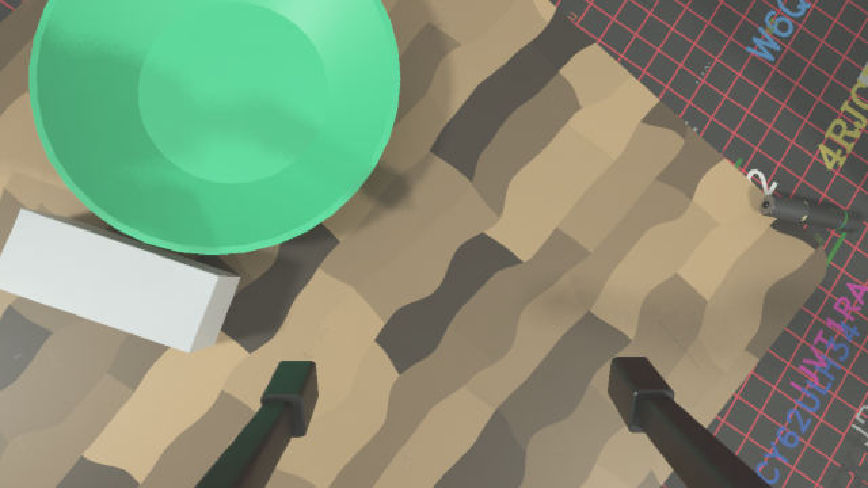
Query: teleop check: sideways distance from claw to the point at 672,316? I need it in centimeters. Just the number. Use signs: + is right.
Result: 10.6
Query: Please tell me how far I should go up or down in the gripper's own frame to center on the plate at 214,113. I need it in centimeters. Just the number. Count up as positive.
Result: 6.6
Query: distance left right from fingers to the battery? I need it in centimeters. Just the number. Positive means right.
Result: 17.1
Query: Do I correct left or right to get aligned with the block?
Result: left
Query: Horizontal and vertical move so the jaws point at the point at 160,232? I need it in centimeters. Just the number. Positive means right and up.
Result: (-11.9, 2.1)
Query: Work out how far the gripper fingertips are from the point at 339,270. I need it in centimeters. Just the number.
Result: 10.6
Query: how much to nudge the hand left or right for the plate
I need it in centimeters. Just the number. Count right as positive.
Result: -10.6
